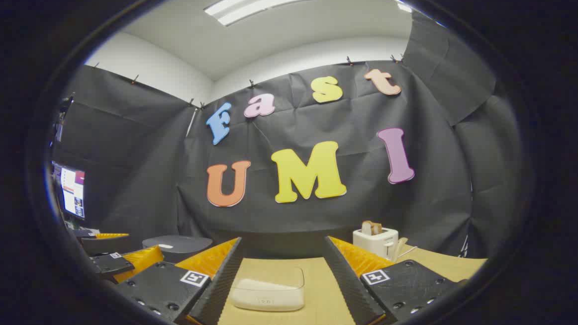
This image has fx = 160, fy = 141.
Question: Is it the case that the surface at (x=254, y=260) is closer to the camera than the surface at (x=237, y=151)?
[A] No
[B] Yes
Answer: B

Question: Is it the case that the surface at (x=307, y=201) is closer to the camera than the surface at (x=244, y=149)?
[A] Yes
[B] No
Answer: A

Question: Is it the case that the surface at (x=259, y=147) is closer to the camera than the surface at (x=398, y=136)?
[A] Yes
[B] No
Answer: B

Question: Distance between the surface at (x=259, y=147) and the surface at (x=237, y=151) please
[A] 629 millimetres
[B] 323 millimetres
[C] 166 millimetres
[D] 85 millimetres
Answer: C

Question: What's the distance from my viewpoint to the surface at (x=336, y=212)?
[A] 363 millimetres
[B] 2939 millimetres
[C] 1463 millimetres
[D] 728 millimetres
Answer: D

